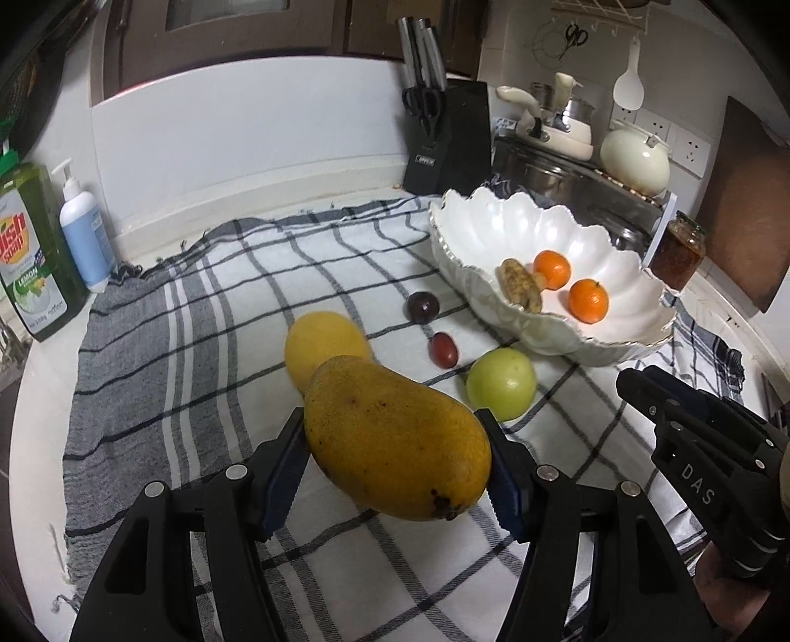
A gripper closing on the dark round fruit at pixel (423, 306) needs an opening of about 2.8 cm.
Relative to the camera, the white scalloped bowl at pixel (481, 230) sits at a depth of 35.1 cm.
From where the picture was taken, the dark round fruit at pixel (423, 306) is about 25.0 cm away.
